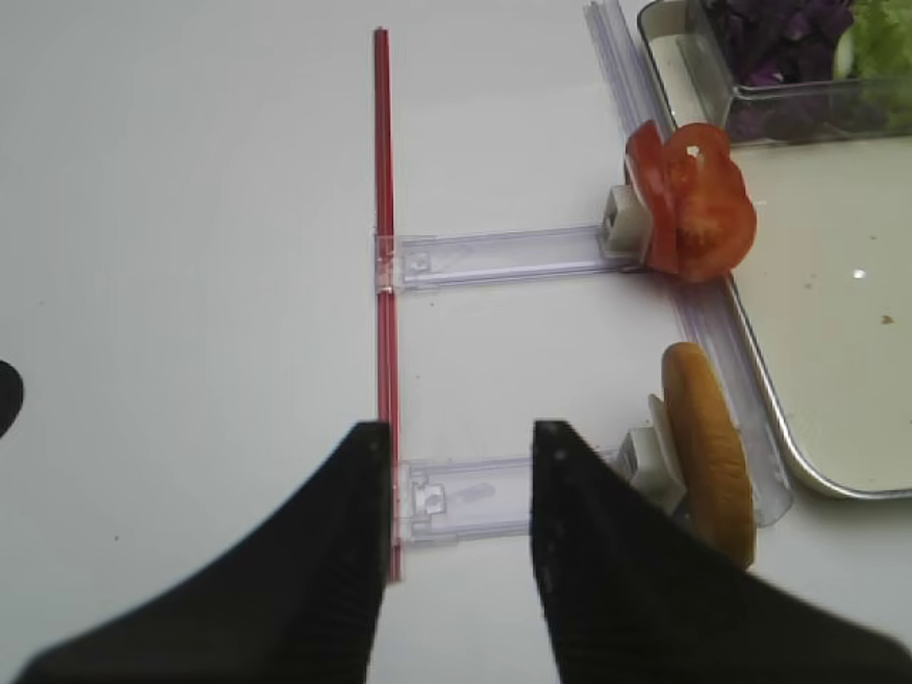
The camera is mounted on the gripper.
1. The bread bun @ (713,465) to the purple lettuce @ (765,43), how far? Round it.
Close to 32 centimeters.
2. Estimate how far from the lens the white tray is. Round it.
Looks like 39 centimeters.
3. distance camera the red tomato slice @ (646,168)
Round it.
Looks like 37 centimeters.
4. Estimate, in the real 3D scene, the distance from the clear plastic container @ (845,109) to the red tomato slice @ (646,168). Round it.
About 16 centimeters apart.
